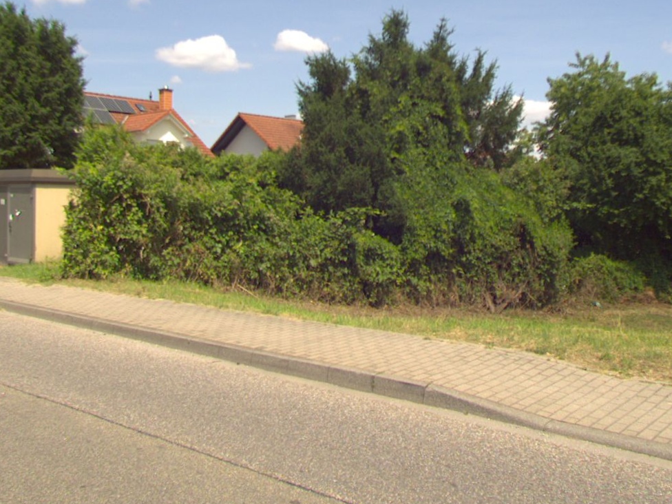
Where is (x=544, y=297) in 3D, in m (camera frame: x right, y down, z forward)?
(6.06, 1.27, 19.97)

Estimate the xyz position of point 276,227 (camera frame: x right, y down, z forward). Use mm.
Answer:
(-1336, -536, 15420)

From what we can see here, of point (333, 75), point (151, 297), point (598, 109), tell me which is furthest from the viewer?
point (598, 109)

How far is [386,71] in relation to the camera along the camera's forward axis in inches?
752

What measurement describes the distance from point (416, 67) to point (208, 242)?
26.6 ft

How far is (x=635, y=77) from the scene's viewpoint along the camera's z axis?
3078cm

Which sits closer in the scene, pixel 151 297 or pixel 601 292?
pixel 151 297

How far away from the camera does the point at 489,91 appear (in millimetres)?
21294

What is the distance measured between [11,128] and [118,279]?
6087 mm

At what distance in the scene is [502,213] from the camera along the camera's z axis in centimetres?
1892

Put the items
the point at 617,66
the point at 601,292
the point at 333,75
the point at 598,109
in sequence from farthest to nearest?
the point at 617,66 > the point at 598,109 > the point at 601,292 > the point at 333,75

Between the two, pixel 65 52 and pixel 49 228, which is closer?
pixel 49 228

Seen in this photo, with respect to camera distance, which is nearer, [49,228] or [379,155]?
[49,228]

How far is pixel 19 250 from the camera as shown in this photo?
15.8m

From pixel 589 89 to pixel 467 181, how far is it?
41.9 feet

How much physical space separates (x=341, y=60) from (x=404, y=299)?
6758mm

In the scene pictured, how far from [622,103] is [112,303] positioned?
19.5m

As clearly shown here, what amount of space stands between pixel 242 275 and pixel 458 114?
307 inches

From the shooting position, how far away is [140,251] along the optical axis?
42.1 feet

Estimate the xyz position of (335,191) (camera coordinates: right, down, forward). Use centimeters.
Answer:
(-1, -153, 1795)

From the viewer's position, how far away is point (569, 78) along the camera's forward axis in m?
29.1

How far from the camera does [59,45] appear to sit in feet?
55.8

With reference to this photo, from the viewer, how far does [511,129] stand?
21.6m
